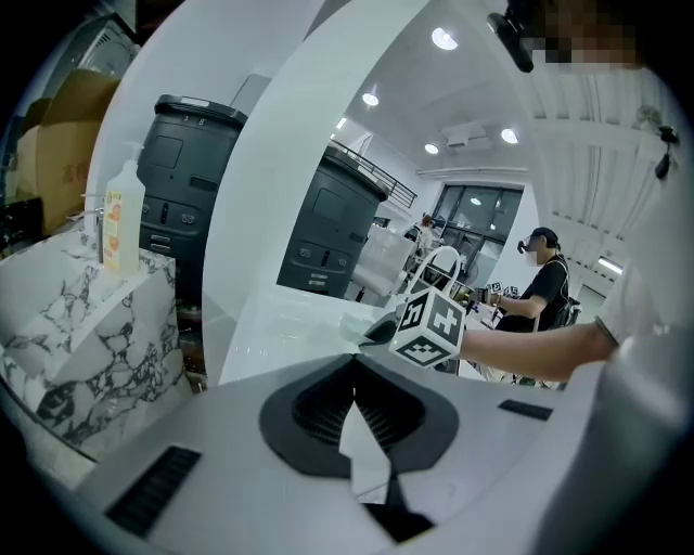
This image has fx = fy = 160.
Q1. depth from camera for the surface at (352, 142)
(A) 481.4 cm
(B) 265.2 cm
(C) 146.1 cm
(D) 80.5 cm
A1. (A)

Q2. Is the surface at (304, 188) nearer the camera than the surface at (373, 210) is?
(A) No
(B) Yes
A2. (B)

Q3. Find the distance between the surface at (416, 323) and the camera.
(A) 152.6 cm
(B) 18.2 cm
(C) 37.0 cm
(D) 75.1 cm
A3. (B)

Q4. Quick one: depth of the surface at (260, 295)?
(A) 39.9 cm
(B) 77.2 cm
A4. (A)

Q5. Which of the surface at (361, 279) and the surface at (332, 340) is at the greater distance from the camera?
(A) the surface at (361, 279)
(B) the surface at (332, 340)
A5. (A)

